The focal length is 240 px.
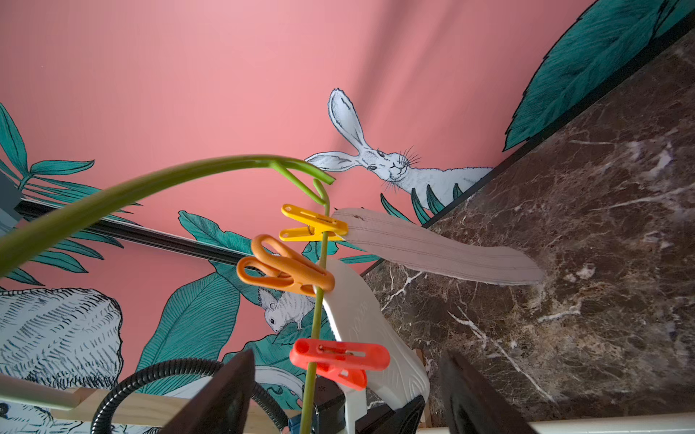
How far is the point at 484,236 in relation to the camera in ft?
1.231

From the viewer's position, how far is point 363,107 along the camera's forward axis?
36.4 cm

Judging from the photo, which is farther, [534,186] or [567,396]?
[534,186]

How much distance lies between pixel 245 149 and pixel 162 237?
0.487 metres

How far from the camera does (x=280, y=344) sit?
29.28 inches

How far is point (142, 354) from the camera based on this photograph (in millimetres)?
613

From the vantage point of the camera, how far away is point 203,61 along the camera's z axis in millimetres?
339

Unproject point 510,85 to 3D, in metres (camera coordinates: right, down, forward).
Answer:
(0.217, -0.167, 0.316)

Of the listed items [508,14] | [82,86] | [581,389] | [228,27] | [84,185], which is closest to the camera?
[581,389]

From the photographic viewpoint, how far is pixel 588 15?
0.254 m

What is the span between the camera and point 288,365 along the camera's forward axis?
2.382 ft

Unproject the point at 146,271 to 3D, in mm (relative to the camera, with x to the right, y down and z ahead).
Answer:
(-567, 130, 697)

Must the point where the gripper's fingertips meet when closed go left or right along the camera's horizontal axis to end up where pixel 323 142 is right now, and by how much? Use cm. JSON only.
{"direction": "left", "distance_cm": 3.6}

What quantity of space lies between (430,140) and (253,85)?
28.4 cm

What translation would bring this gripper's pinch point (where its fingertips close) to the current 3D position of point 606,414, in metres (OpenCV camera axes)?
(0.225, 0.103, 0.113)

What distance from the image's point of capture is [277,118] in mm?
396

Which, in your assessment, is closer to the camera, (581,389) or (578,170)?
(581,389)

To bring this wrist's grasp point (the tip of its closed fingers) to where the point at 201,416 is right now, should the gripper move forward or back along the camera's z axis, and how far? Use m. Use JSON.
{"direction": "back", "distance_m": 0.033}

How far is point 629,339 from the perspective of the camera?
8.15 inches

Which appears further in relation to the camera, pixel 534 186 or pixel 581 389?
pixel 534 186

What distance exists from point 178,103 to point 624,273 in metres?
0.596

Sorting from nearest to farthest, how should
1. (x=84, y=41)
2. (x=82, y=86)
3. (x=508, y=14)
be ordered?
(x=508, y=14)
(x=84, y=41)
(x=82, y=86)

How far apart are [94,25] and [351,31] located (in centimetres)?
33.8

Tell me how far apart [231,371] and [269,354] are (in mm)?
739

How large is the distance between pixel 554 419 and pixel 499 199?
25.0 cm

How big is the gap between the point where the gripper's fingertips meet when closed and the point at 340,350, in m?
0.041

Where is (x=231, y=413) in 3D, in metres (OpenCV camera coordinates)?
(-0.036, 0.057, 0.078)
